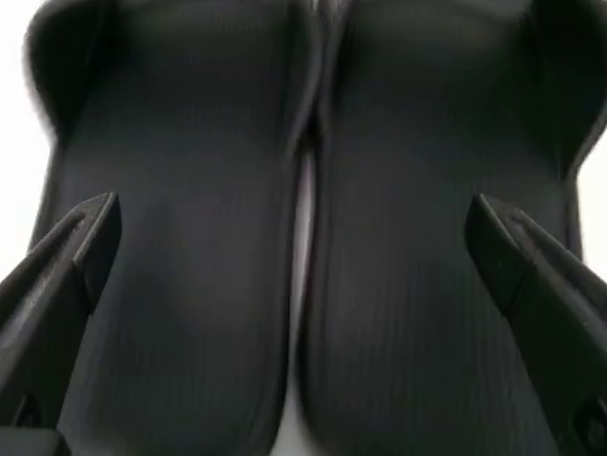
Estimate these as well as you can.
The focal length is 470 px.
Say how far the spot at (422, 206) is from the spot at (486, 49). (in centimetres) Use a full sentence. The direct distance between the spot at (422, 206) and the spot at (486, 49) works out to 7.5 centimetres.
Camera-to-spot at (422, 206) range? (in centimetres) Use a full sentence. Along the camera's viewing axis, the spot at (422, 206) is 15.8 centimetres out.
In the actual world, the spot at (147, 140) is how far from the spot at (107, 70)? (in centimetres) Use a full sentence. A string stretched from the spot at (147, 140) to the spot at (107, 70) would measure 3.6 centimetres.
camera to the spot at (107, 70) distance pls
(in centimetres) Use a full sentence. The spot at (107, 70) lies at roughly 17.0 centimetres from the camera.
